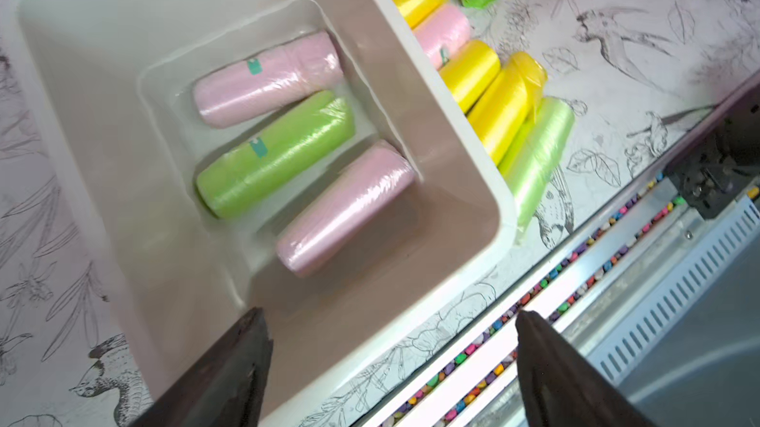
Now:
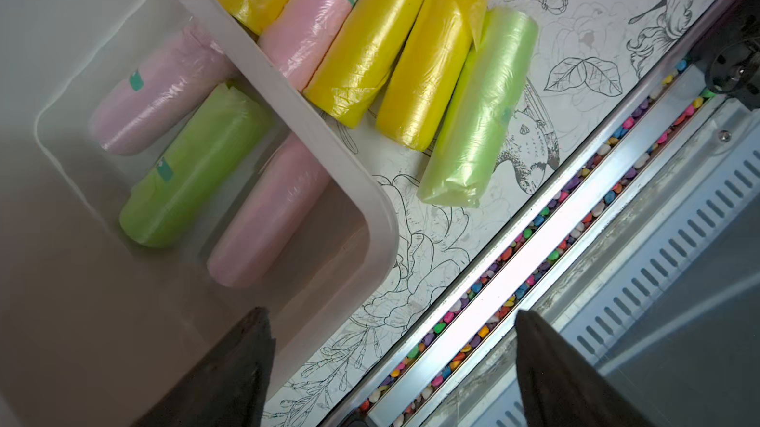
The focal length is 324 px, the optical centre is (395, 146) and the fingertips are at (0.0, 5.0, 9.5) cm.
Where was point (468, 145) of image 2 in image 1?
[519, 191]
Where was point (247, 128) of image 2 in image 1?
[339, 131]
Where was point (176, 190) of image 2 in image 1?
[261, 167]
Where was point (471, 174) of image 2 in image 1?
[521, 214]
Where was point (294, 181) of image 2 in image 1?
[373, 187]
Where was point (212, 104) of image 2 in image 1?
[315, 104]
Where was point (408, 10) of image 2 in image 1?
[485, 79]
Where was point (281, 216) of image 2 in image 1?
[356, 214]
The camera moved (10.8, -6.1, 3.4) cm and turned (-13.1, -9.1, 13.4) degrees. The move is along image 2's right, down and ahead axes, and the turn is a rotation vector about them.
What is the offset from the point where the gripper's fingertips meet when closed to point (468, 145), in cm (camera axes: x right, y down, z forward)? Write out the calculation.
Same point in image 1: (519, 191)
Lens distortion: small
Without the rotation = (519, 191) rotated by (13.1, 9.1, -13.4) degrees = (582, 79)
Parallax in x = 582 - 468 = 114 px
Pixels from centre = 582 - 395 = 187 px
Depth = (focal length * move right - pixels from centre * move ahead) / parallax = (324 * 10.8 - 187 * 3.4) / 114 = (3499.2 - 635.8) / 114 = 2863.4 / 114 = 25.1 cm
Right of the camera = (x - centre x) * depth / focal length = (468 - 395) * 25.1 / 324 = 5.7 cm
Down from the camera = (y - centre y) * depth / focal length = (145 - 146) * 25.1 / 324 = -0.1 cm
Offset = (right, down, depth) - fingertips = (5.7, -0.1, 25.1) - (0.0, 5.0, 9.5) = (5.7, -5.1, 15.6) cm
Between the fingers? no
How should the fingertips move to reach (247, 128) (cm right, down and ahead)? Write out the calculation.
Same point in image 1: (339, 131)
Lens distortion: small
Without the rotation = (339, 131) rotated by (13.1, 9.1, -13.4) degrees = (379, 64)
Parallax in x = 379 - 247 = 132 px
Pixels from centre = 379 - 395 = -16 px
Depth = (focal length * move right - pixels from centre * move ahead) / parallax = (324 * 10.8 - (-16) * 3.4) / 132 = (3499.2 - (-54.4)) / 132 = 3553.6 / 132 = 26.9 cm
Right of the camera = (x - centre x) * depth / focal length = (247 - 395) * 26.9 / 324 = -12.3 cm
Down from the camera = (y - centre y) * depth / focal length = (128 - 146) * 26.9 / 324 = -1.5 cm
Offset = (right, down, depth) - fingertips = (-12.3, -1.5, 26.9) - (0.0, 5.0, 9.5) = (-12.3, -6.5, 17.4) cm
Between the fingers? no
